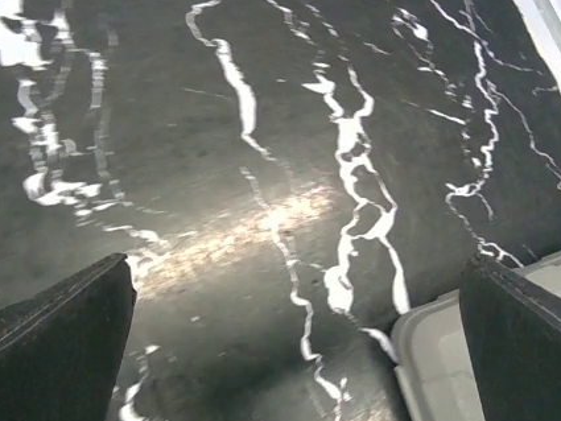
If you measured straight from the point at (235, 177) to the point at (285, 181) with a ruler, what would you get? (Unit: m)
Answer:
0.023
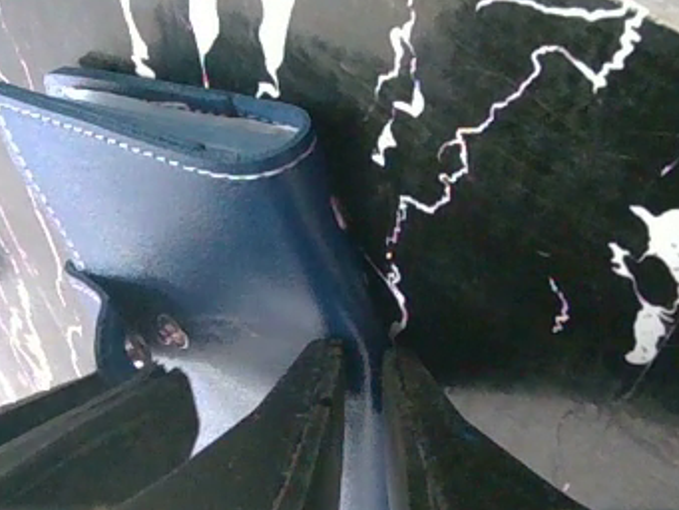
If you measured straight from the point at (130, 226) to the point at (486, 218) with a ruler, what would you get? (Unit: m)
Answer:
0.068
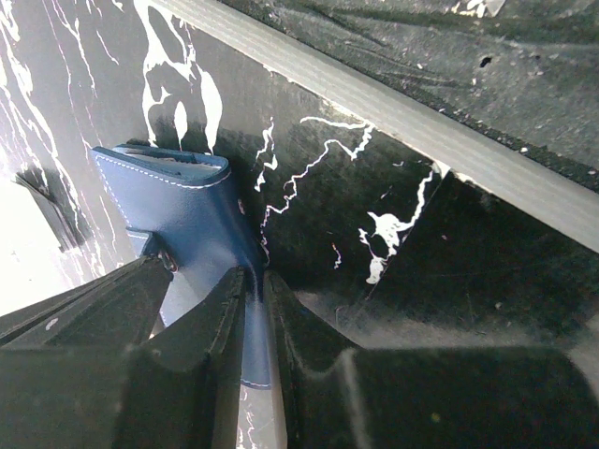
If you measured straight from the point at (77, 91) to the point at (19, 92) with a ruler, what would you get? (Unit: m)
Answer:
0.086
